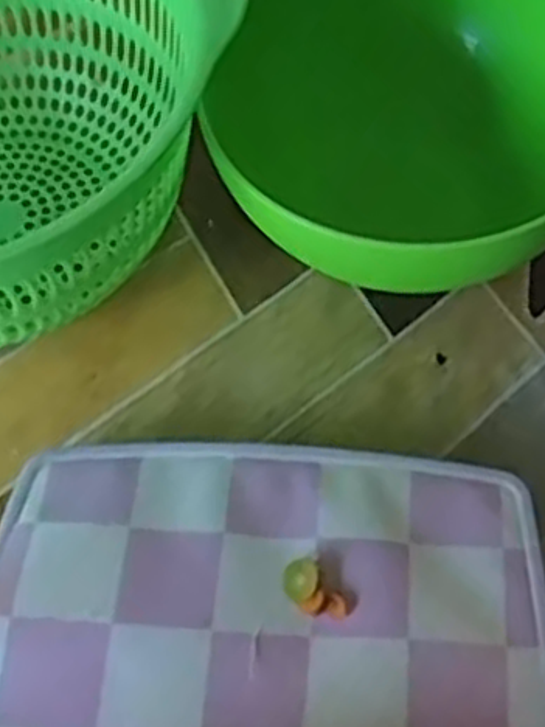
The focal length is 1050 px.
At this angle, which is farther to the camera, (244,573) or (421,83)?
(421,83)

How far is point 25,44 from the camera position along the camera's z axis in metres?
0.517

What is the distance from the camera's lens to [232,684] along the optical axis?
39.2cm

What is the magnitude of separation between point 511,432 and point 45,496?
19.0 centimetres

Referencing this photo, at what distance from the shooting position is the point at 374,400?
45.8 centimetres

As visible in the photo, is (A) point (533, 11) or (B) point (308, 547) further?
(A) point (533, 11)

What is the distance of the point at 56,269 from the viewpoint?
39.8 centimetres

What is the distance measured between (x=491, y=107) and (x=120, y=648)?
11.21 inches

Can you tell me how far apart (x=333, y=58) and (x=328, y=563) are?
0.242 m

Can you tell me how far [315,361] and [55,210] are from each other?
148 mm

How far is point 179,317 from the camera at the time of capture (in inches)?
18.96

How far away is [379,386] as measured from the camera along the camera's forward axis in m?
0.460

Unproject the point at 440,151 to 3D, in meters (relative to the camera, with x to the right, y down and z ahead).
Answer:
(0.082, -0.103, 0.500)

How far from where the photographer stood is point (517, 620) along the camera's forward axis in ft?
1.299

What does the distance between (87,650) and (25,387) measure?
0.124m

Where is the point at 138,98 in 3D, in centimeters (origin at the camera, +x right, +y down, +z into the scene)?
(-6.5, -12.8, 50.4)

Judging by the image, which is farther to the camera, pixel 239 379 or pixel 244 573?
pixel 239 379

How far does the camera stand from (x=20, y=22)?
0.509 m

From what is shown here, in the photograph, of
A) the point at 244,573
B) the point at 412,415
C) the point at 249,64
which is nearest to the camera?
the point at 244,573

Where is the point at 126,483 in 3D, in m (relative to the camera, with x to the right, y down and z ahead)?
(-0.056, 0.046, 0.424)

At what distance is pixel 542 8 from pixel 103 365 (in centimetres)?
25.3

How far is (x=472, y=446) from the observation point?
0.444 m

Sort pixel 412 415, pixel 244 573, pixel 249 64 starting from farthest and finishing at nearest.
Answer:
pixel 249 64
pixel 412 415
pixel 244 573
